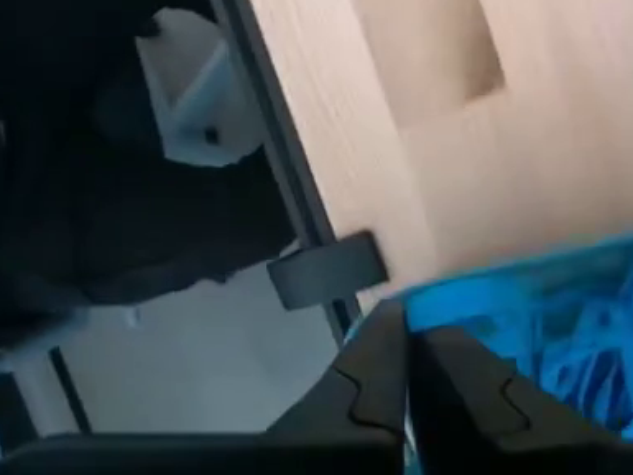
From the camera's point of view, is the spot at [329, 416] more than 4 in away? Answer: no
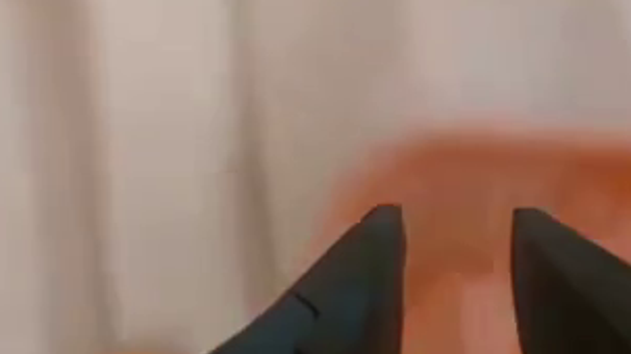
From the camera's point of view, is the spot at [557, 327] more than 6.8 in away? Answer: no
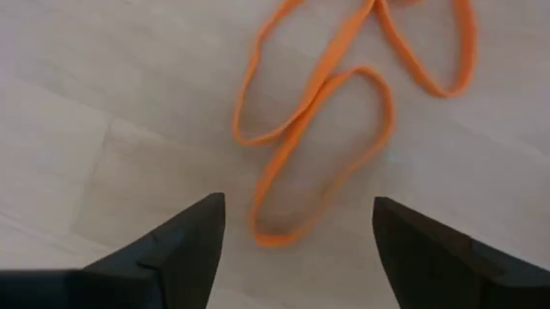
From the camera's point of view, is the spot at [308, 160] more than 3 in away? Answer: yes
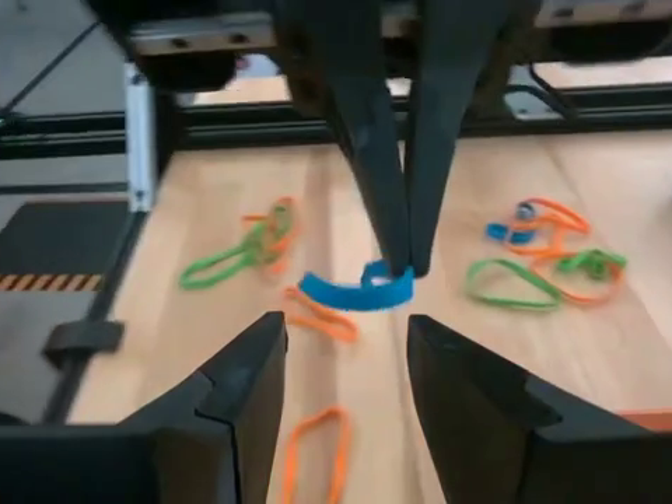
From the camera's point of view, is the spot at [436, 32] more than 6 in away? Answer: no
